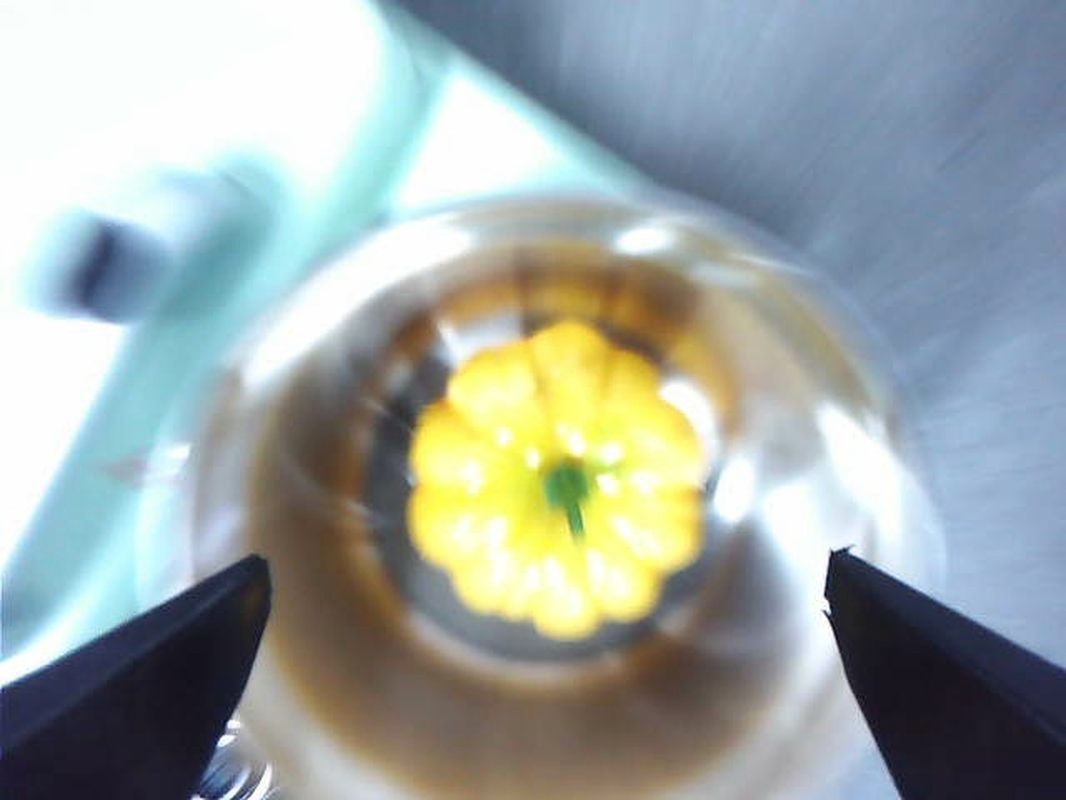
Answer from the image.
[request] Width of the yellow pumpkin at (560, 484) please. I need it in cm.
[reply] Approximately 7.9cm.
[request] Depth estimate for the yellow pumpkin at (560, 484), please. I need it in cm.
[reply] Somewhere near 18.9cm.
